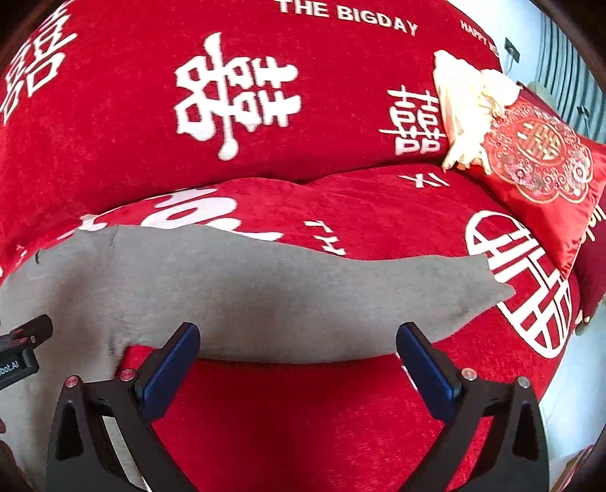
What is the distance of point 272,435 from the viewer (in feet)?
0.378

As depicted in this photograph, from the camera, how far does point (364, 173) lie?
38.9 cm

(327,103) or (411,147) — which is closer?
(327,103)

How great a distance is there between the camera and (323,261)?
23.3cm

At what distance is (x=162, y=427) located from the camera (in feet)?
0.351

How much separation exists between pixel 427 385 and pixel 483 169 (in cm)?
49.7

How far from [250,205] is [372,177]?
0.730 feet

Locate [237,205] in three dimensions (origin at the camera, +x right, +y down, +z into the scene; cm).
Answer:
(-8.3, -7.3, 30.7)

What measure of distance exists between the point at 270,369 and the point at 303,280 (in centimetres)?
8.9

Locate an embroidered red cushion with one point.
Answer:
[537, 162]

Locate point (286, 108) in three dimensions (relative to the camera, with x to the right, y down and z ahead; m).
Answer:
(-0.016, -0.228, 0.303)

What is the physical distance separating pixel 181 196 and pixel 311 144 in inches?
8.83

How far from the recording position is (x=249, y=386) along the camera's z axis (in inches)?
5.44

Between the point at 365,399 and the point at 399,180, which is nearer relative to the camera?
the point at 365,399

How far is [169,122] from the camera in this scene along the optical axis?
0.251 metres

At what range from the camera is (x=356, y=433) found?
0.381 ft

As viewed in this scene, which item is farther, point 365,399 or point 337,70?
point 337,70

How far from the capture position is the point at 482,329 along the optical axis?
0.550 ft
